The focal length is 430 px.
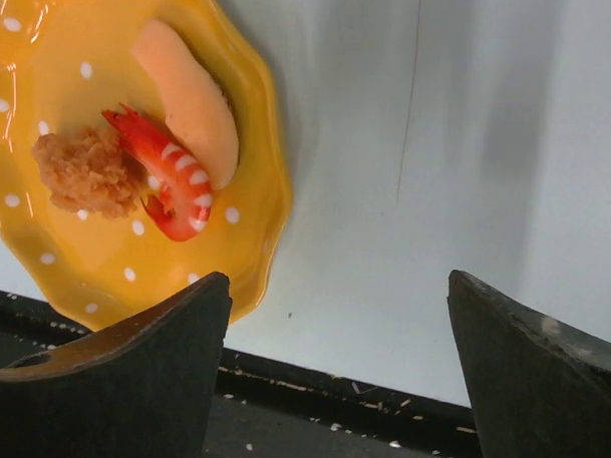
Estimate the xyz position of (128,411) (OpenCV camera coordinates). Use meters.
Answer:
(-0.032, 0.034, 0.082)

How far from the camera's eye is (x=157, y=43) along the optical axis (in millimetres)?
194

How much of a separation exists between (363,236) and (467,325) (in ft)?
0.257

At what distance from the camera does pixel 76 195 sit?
0.199m

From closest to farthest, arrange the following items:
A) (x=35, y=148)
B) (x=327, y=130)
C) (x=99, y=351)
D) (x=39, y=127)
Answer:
1. (x=99, y=351)
2. (x=327, y=130)
3. (x=35, y=148)
4. (x=39, y=127)

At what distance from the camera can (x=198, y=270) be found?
0.757ft

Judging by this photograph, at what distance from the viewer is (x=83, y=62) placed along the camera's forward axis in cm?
22.7

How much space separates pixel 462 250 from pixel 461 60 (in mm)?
77

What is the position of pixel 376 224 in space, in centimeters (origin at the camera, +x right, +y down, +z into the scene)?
(3.3, -0.2, 19.4)

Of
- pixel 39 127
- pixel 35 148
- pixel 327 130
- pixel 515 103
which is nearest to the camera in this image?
pixel 515 103

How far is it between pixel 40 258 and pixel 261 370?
0.478 feet

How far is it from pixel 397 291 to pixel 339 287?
1.13 inches

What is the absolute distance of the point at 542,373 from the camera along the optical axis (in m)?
0.078

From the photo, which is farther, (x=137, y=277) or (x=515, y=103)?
(x=137, y=277)

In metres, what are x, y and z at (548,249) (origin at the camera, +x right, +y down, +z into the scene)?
(0.098, 0.008, 0.166)

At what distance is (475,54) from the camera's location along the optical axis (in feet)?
0.528

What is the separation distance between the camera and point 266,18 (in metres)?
0.192

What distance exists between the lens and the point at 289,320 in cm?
22.6

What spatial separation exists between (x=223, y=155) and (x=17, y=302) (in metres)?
0.227

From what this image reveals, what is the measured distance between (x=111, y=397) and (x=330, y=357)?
157 millimetres

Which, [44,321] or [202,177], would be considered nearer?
[202,177]

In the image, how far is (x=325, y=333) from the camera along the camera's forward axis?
0.219 meters

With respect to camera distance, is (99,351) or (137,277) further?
(137,277)
